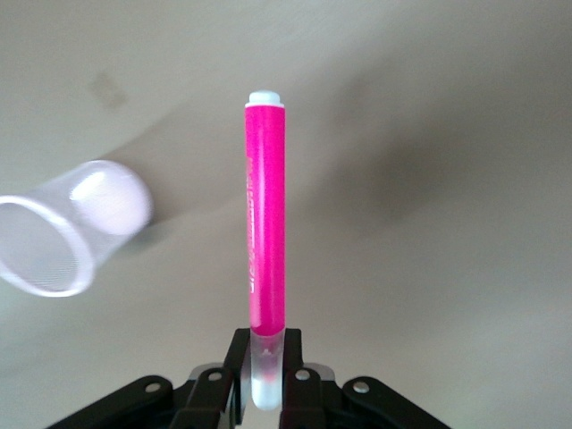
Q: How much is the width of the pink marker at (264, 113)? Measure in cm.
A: 1.4
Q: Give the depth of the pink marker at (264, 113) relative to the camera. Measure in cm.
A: 12.3
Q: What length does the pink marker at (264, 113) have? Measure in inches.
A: 5.2
